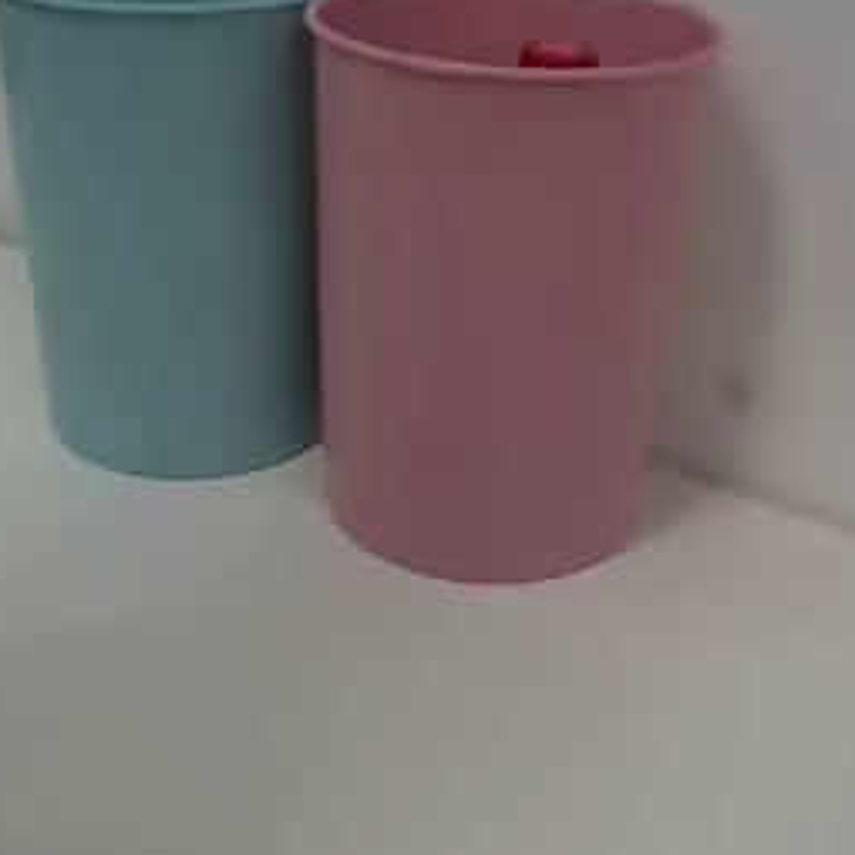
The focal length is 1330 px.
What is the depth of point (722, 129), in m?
0.57
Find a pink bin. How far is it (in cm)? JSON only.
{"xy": [496, 217], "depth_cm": 48.2}
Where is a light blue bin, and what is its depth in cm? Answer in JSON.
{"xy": [159, 136], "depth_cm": 54.3}
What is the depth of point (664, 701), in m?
0.51
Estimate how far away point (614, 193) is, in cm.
48.3
